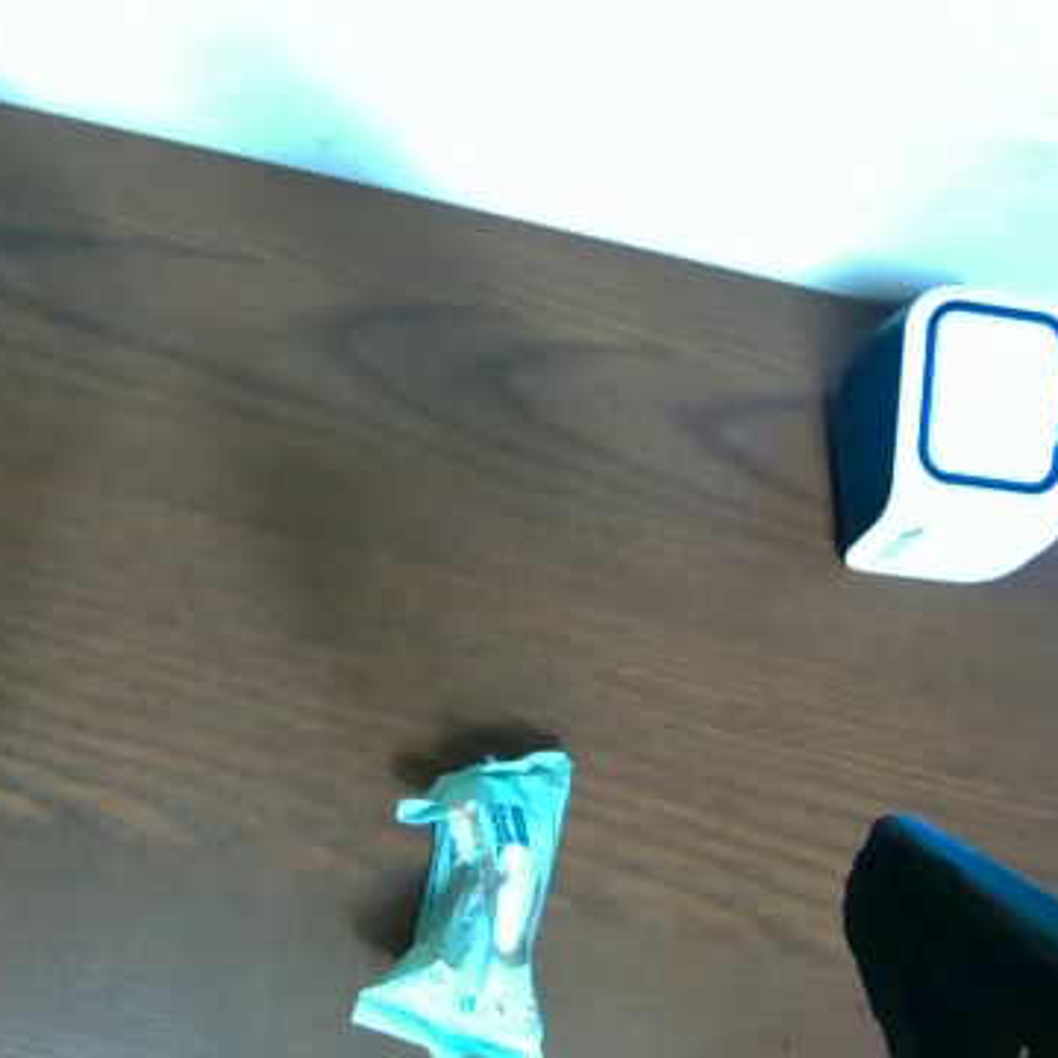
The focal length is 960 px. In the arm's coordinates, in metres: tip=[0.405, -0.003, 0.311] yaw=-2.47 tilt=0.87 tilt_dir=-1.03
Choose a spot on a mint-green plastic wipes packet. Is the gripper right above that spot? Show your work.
Mint-green plastic wipes packet: at (456, 1000)
Spot straight below the gripper: (262, 917)
Gap right in the image: about 0.070 m
Gap up in the image: about -0.028 m
Image right, in the arm's axes = (cos(yaw), sin(yaw)) = (cos(-2.47), sin(-2.47)) = (-0.783, -0.622)
Image up, in the arm's axes = (-sin(yaw), cos(yaw)) = (0.622, -0.783)
Move = gap right * image right + gap up * image up = 0.070 * (-0.783, -0.622) + (-0.028) * (0.622, -0.783) = (-0.072, -0.022) m
New position = tip + move = (0.405, -0.003) + (-0.072, -0.022) = (0.333, -0.025) m
Length of the move = sqrt((-0.072)^2 + (-0.022)^2) = 0.075 m
Lined up (within 0.02 m)? 0.075 >= 0.02, so no
